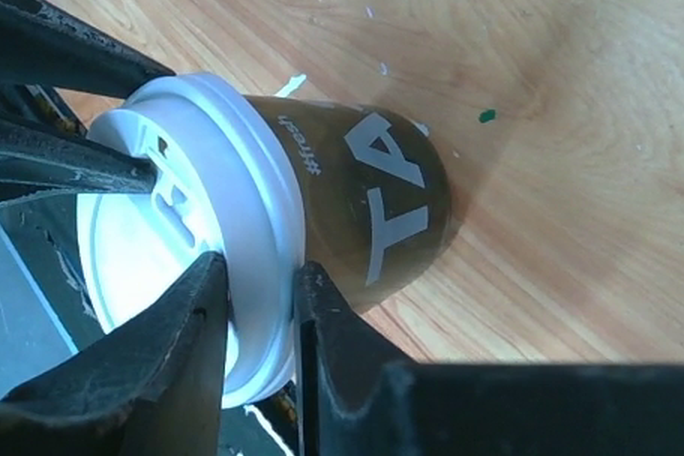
Would the hand remain short of the cup at <300, 180> following a 0.9 centimeters forward move along its axis?
1. No
2. Yes
2
Does the direction the gripper faces take it within 3 centimeters of the white lid?
1. Yes
2. No
1
aim check on the cup at <300, 180>, tolerance 2.3 centimeters
1. Yes
2. No
1
